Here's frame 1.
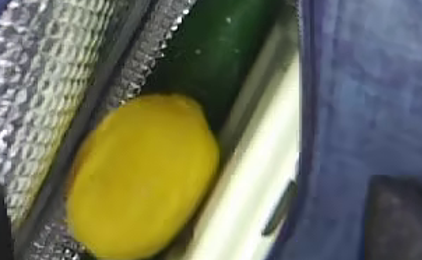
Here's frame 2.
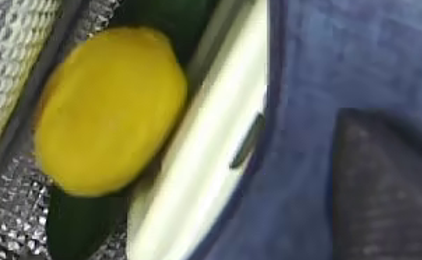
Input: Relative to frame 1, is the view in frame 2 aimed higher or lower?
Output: Lower
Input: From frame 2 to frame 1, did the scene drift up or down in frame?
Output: Down
